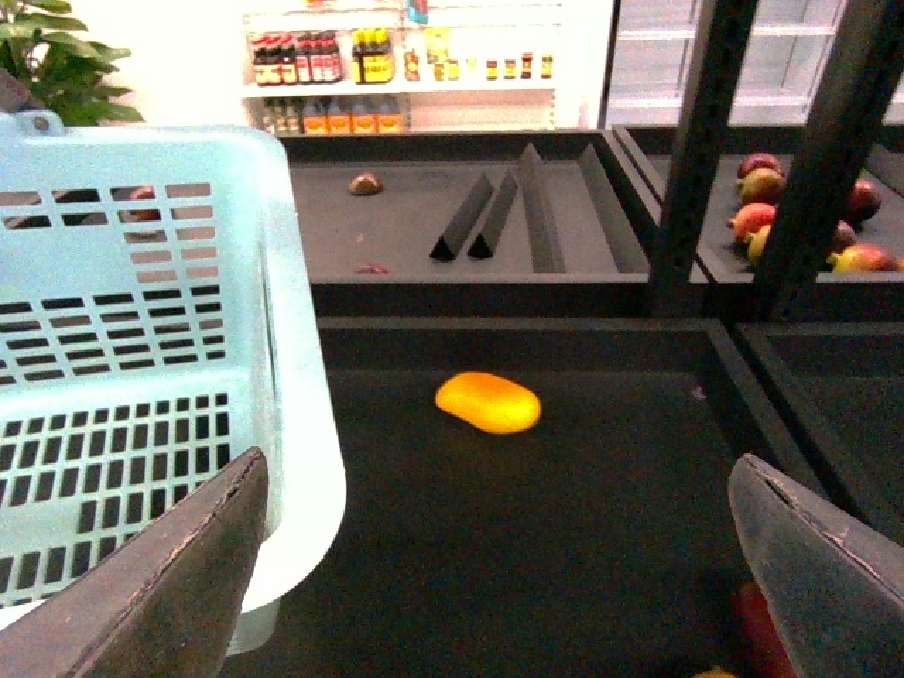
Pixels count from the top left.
In this wrist-cam shot, is the basket seen at (161, 345) on the left or the right side of the fingers? Format: JSON
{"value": "left"}
What is the remaining forward travel for the fingers to reach the basket seen at (161, 345) in centimetres? Format: JSON
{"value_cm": 28.2}
